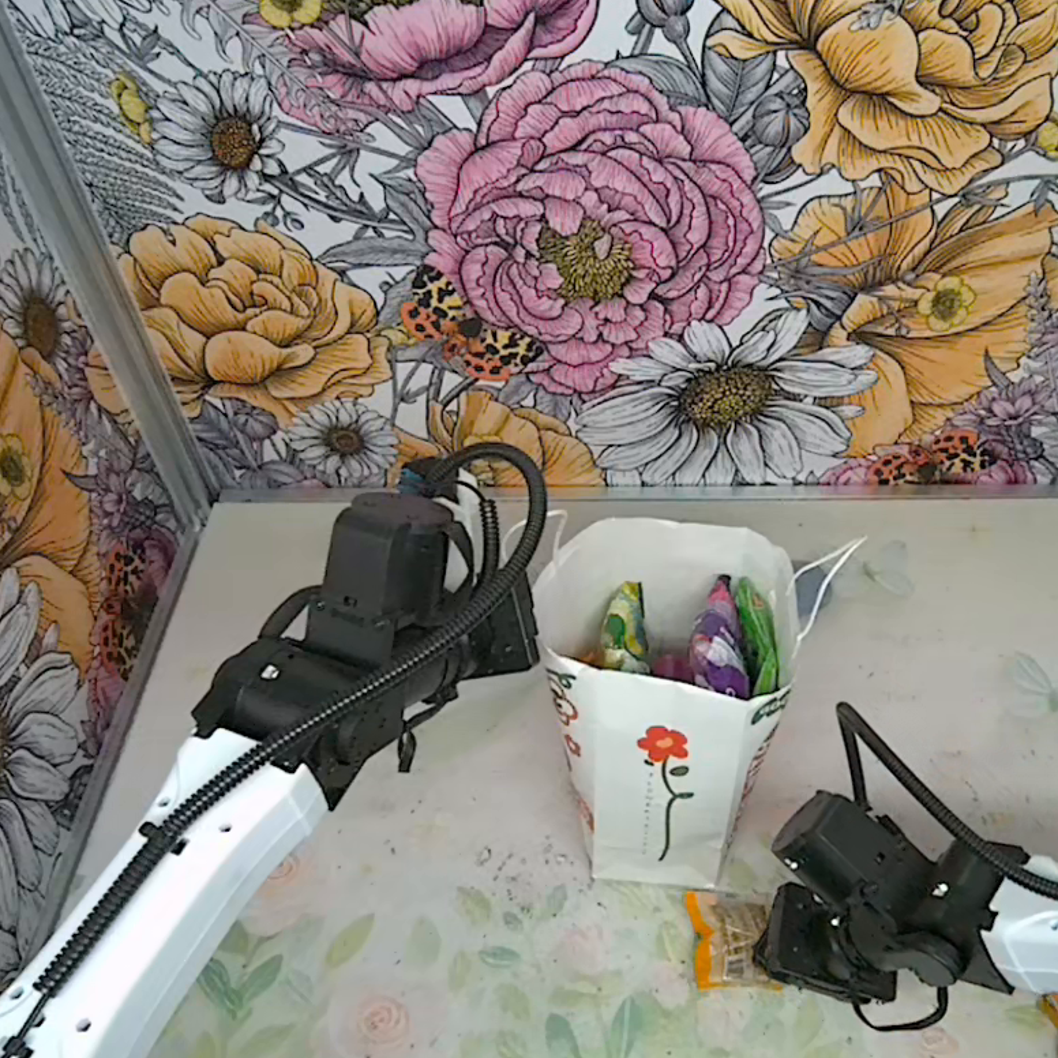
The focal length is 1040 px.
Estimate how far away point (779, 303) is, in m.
1.073
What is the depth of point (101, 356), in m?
1.052
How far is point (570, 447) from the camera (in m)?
1.218
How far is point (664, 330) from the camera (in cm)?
109.9
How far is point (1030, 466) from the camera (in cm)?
126.6
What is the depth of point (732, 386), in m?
1.154
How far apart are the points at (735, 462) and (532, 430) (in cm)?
24.5
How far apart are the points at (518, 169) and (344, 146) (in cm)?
15.8
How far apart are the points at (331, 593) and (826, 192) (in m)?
0.663
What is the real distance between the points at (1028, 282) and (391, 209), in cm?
64.1
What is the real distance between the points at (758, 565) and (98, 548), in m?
0.674
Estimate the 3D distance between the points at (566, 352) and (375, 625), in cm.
63.2
